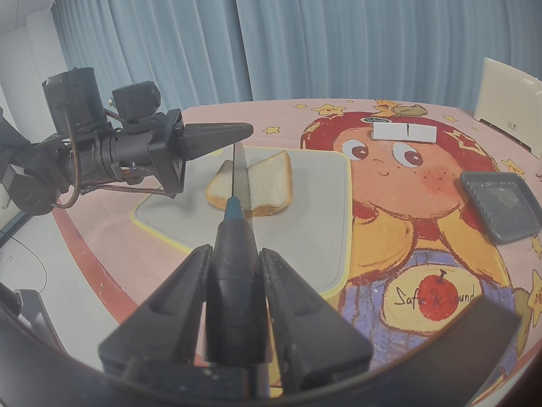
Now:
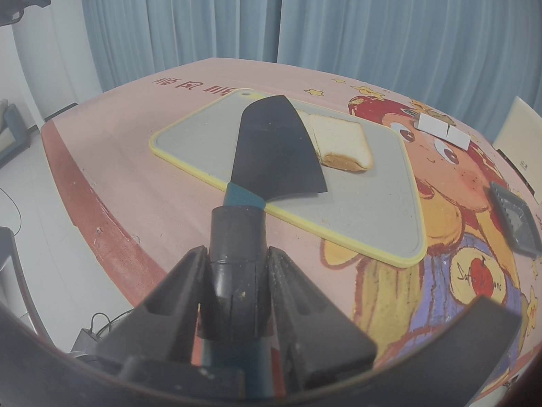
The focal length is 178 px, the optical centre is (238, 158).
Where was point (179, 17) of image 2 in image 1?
[157, 68]
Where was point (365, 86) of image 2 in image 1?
[326, 103]
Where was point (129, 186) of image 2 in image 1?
[118, 252]
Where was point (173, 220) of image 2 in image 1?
[146, 274]
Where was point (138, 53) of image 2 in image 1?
hidden
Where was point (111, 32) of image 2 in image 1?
[99, 91]
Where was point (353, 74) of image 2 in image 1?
[325, 85]
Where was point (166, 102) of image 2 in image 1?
hidden
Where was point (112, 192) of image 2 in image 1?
[108, 257]
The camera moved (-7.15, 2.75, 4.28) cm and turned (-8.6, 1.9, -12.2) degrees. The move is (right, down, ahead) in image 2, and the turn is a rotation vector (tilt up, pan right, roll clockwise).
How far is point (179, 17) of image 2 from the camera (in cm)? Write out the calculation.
Same point in image 1: (157, 68)
Lens distortion: too large to triangulate
Estimated depth ≈ 112.1 cm
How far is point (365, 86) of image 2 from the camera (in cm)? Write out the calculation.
Same point in image 1: (326, 103)
Lens distortion: too large to triangulate
Estimated depth ≈ 38.3 cm
